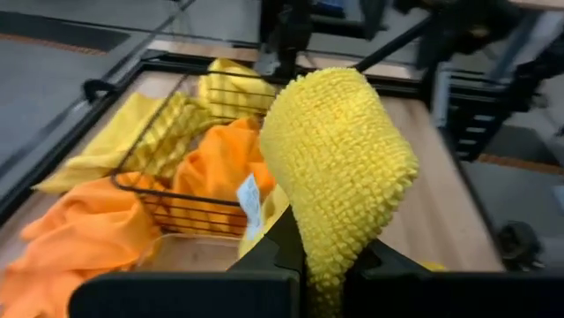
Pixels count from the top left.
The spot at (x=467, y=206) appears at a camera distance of 49.2 centimeters.
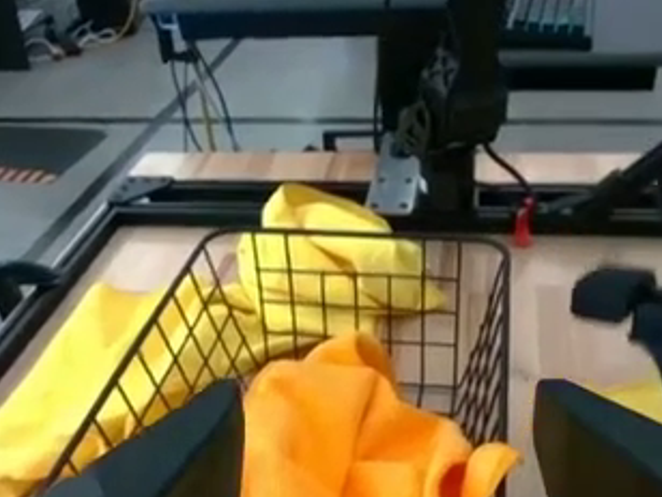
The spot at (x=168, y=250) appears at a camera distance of 73.0 centimeters.
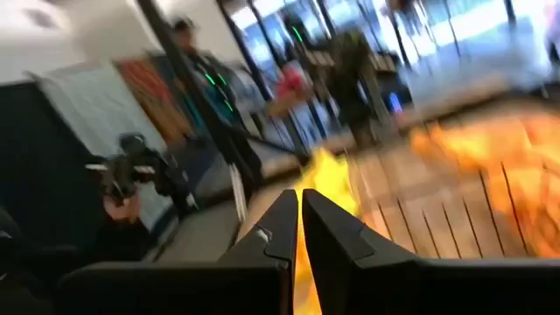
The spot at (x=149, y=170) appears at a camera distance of 88.4 centimeters.
